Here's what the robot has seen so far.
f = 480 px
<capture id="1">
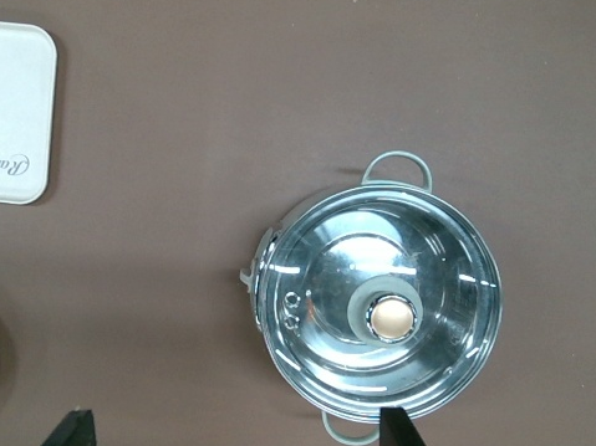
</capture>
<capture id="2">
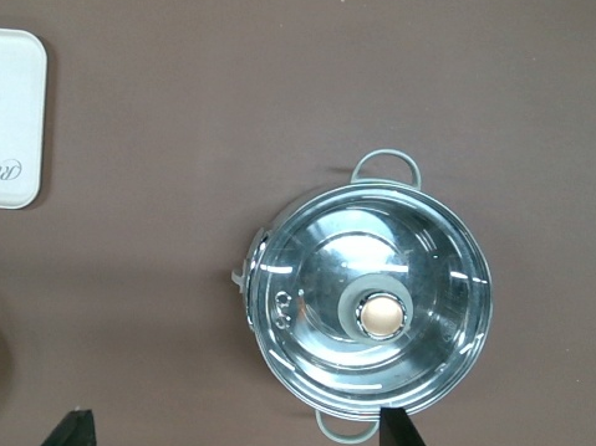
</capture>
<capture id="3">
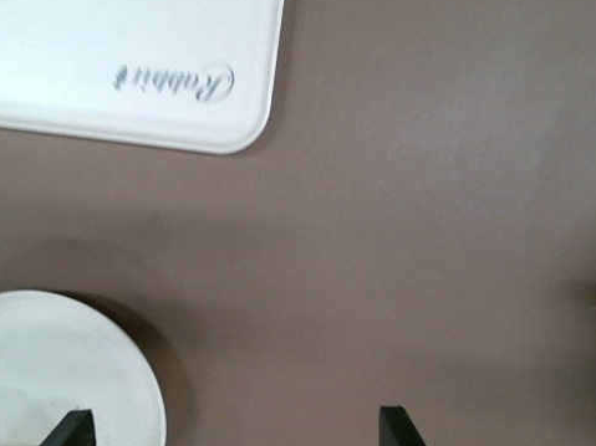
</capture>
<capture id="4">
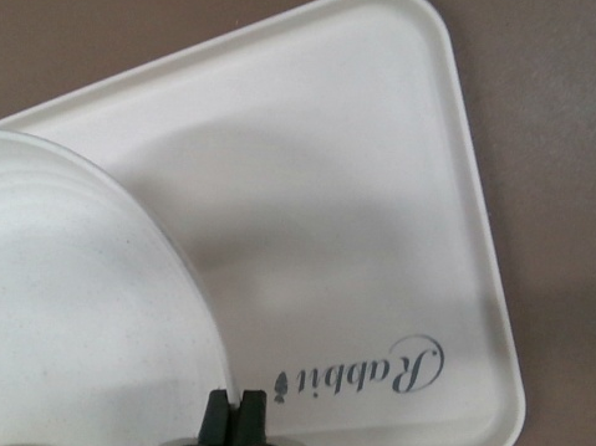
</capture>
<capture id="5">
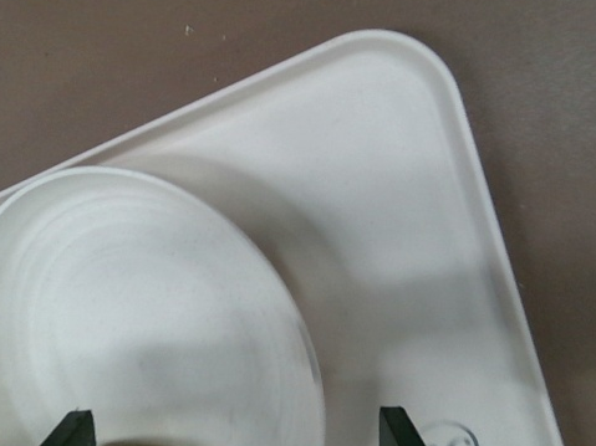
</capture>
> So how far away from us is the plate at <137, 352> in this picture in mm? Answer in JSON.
{"estimate_mm": 236}
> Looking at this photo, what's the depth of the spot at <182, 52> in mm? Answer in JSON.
{"estimate_mm": 213}
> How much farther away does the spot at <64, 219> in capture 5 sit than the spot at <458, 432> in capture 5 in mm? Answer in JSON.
{"estimate_mm": 37}
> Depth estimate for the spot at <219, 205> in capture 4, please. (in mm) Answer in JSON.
{"estimate_mm": 241}
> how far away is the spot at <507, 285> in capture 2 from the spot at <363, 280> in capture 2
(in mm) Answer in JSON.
{"estimate_mm": 266}
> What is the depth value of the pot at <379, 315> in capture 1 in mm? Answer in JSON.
{"estimate_mm": 423}
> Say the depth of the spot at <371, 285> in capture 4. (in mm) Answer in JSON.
{"estimate_mm": 227}
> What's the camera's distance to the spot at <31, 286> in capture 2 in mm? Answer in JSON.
{"estimate_mm": 595}
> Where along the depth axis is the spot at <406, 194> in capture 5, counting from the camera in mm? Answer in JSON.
{"estimate_mm": 187}
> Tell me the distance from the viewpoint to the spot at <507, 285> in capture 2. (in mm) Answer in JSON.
{"estimate_mm": 621}
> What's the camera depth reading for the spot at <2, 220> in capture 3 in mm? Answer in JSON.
{"estimate_mm": 358}
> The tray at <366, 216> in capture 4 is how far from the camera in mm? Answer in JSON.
{"estimate_mm": 225}
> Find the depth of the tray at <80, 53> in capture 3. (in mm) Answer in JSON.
{"estimate_mm": 341}
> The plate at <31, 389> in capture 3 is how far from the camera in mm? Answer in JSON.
{"estimate_mm": 364}
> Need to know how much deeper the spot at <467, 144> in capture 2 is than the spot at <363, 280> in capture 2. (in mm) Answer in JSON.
{"estimate_mm": 164}
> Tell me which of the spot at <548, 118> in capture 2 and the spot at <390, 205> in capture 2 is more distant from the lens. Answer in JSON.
{"estimate": "spot at <548, 118> in capture 2"}
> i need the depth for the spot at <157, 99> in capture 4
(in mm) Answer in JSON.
{"estimate_mm": 244}
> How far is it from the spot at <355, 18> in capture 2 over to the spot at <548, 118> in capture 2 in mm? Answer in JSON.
{"estimate_mm": 270}
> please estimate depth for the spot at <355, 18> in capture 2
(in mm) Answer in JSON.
{"estimate_mm": 606}
